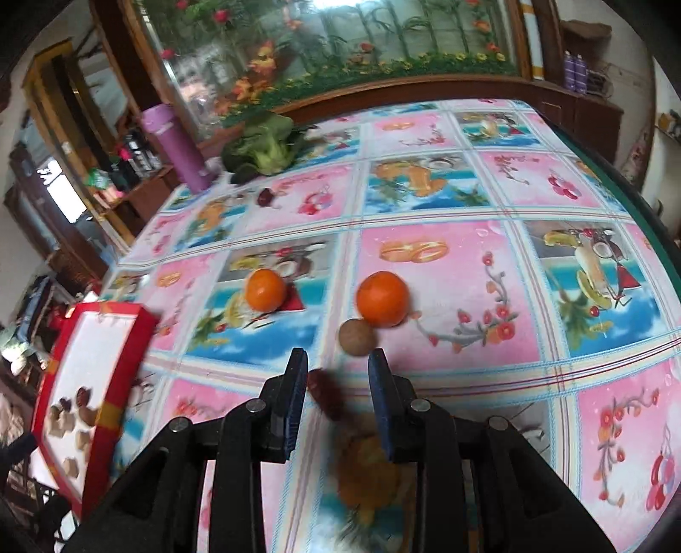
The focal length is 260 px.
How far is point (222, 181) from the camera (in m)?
0.457
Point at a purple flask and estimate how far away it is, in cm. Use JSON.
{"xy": [159, 120], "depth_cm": 33.3}
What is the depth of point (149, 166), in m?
1.290
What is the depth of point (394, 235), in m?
0.212
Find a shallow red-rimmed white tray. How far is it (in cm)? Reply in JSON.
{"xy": [119, 334], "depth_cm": 23.9}
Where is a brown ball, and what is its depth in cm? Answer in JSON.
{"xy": [358, 340], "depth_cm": 14.8}
